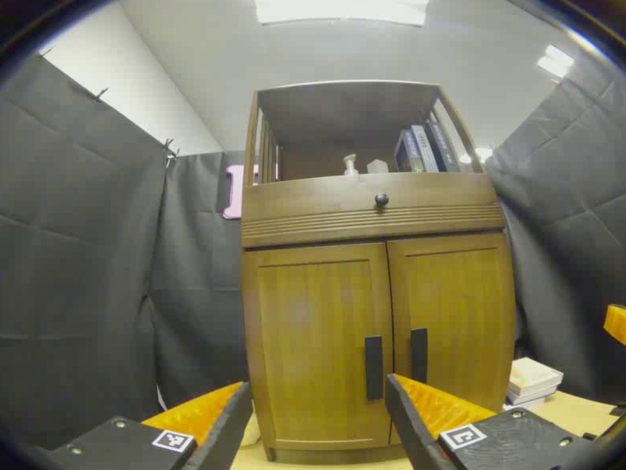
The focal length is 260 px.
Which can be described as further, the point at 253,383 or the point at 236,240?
the point at 236,240

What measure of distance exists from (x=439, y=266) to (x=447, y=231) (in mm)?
73

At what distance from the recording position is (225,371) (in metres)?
0.82

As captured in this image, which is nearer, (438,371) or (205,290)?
(438,371)

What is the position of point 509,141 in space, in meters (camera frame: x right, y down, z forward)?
(0.762, -0.439, 0.720)

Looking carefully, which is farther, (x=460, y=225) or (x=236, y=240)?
(x=236, y=240)

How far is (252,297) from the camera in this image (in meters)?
0.39

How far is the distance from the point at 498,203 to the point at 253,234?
47.3 cm

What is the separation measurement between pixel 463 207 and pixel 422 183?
0.10 m

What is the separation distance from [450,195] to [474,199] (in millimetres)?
56

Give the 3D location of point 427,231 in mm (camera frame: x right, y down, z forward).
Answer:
(199, -11, 412)

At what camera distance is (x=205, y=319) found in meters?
0.86

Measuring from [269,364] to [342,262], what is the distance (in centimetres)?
23.2

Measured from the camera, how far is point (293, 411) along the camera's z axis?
1.159 ft

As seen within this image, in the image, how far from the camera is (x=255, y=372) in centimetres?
36.7

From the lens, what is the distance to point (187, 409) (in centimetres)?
8.7

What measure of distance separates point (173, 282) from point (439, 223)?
3.097 ft

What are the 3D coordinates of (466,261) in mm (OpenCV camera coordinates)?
(279, 49, 401)

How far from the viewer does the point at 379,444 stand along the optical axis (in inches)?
13.12

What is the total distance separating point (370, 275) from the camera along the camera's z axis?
1.321 feet

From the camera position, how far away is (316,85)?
576mm
